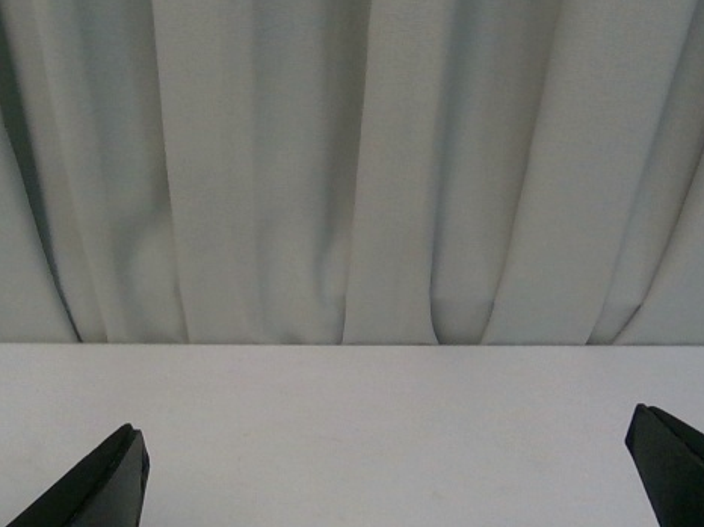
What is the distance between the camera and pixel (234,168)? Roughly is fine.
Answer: Approx. 0.43 m.
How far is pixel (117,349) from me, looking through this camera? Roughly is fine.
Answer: Approx. 0.54 m.
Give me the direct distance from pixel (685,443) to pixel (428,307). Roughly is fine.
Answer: Approx. 0.43 m.
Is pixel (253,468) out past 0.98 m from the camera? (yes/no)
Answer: No.
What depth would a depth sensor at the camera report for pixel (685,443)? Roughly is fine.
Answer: Approx. 0.09 m.
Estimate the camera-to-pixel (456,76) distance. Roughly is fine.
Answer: Approx. 0.41 m.
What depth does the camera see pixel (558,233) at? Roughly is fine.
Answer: Approx. 0.47 m.
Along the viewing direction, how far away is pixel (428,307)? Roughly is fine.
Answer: Approx. 0.52 m.
